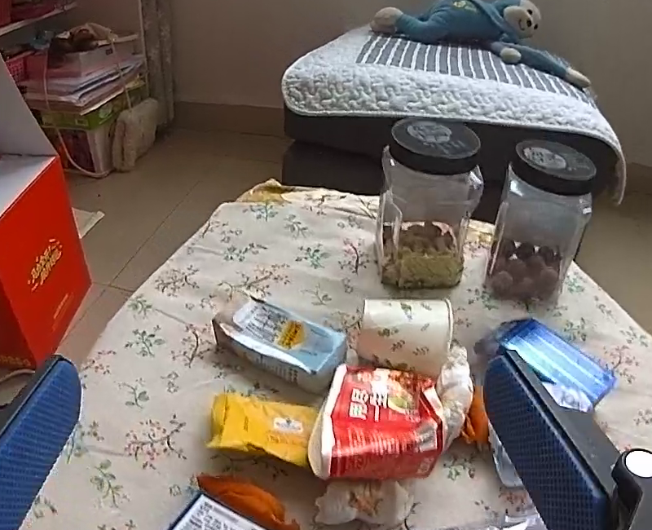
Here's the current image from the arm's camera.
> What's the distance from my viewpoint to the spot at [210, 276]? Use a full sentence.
The spot at [210, 276] is at a depth of 21.7 inches.
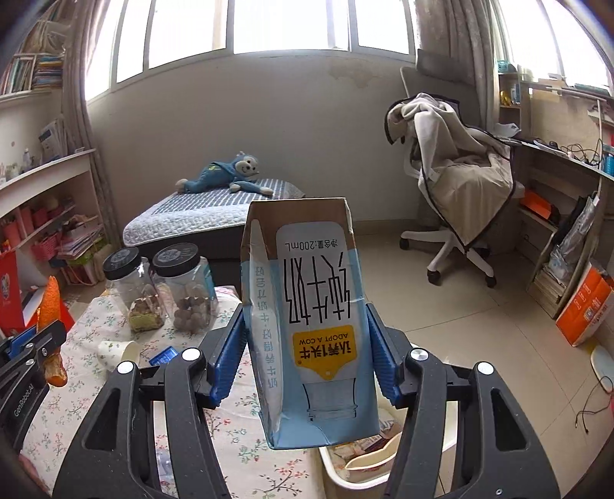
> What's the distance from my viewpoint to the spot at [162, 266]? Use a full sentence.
The spot at [162, 266] is at a depth of 13.6 inches.
